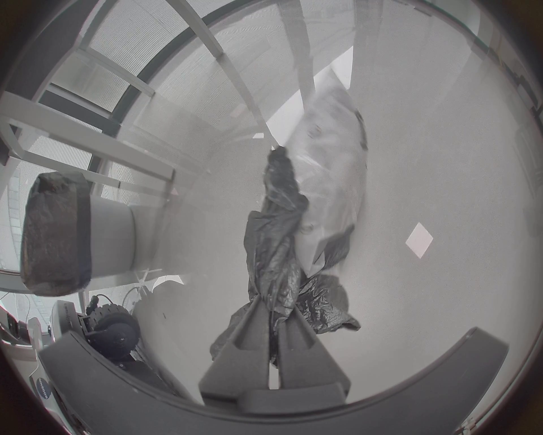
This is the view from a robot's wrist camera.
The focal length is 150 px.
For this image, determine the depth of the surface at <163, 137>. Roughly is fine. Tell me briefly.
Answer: Maybe 27 centimeters.
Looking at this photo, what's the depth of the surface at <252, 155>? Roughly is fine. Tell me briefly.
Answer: Around 20 centimeters.
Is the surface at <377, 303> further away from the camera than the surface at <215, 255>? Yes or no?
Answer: no
